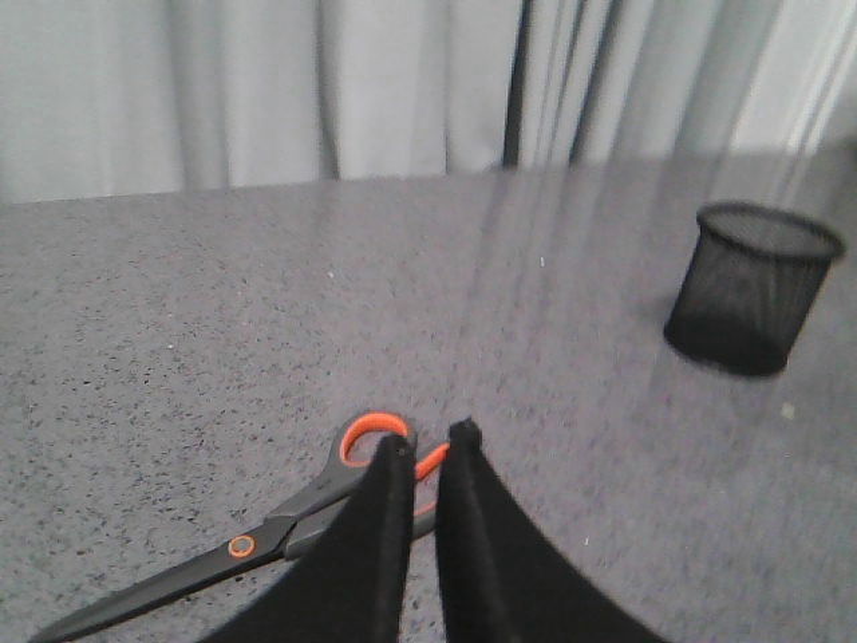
From the wrist camera view, how far is the scissors from the fingertips?
a: 5.1 centimeters b: 12.5 centimeters c: 19.6 centimeters d: 8.0 centimeters
c
